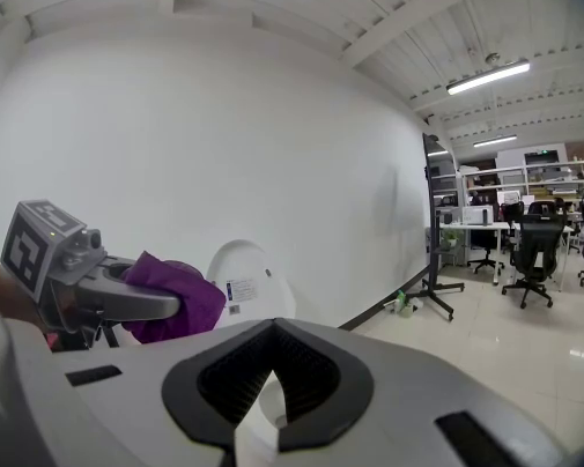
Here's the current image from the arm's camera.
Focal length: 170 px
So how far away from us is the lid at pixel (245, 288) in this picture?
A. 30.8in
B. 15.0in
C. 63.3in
A
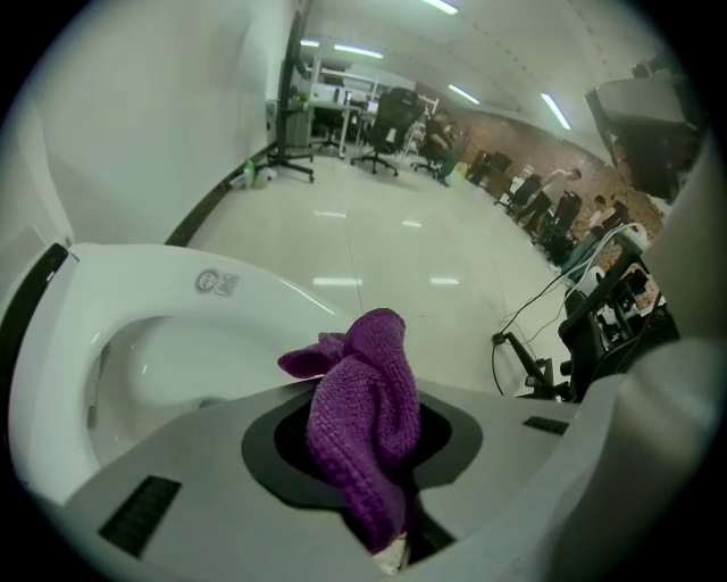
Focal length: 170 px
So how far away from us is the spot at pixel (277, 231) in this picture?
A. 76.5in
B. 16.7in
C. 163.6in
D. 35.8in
D
